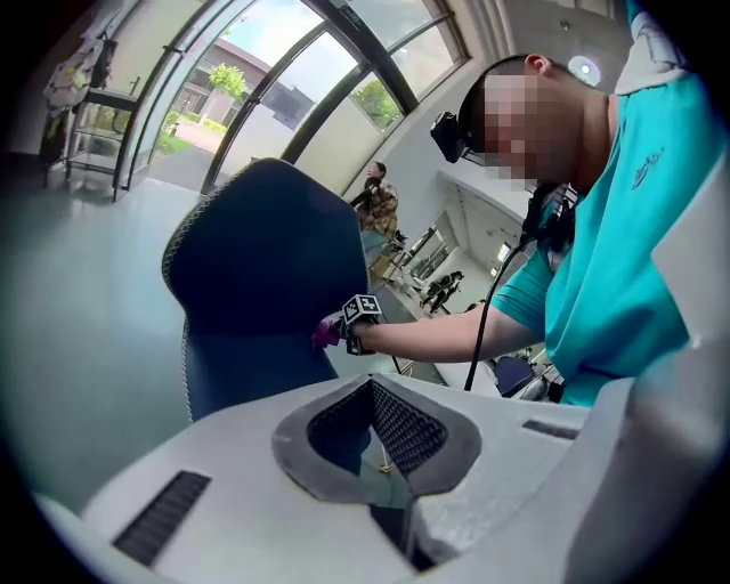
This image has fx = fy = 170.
The Euclidean distance from the cloth at column 330, row 333 to the chair at column 262, row 275 measures 29.2 cm.
When the chair at column 262, row 275 and the cloth at column 330, row 333 are compared by camera distance, the farther is the cloth.
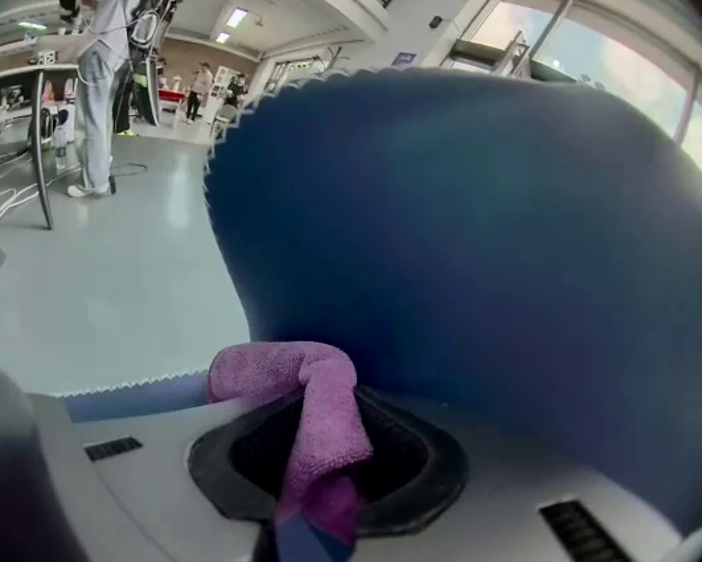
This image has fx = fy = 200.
The Euclidean distance from the spot at pixel column 332, row 437 to the spot at pixel column 245, row 368 measures 6.5 cm.
When the purple terry-weave microfibre cloth at column 311, row 407 and the spot at pixel column 169, row 152 are compared by camera distance, the farther is the spot at pixel column 169, row 152.
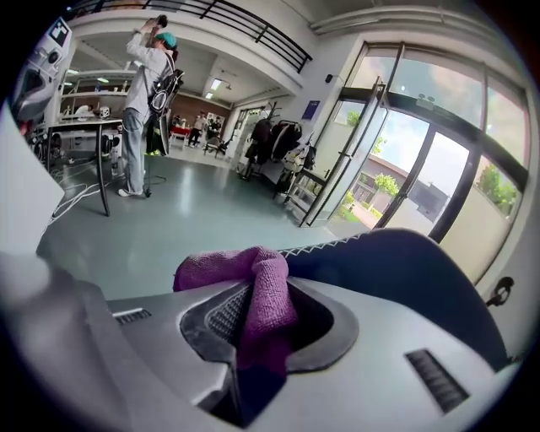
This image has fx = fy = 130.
The Euclidean distance from the spot at pixel column 189, row 189 to the spot at pixel column 250, row 191 measures 110.4 cm.
When the purple cloth at column 272, row 297 and the spot at pixel column 333, row 126 are compared by camera distance, the farther is the spot at pixel column 333, row 126.
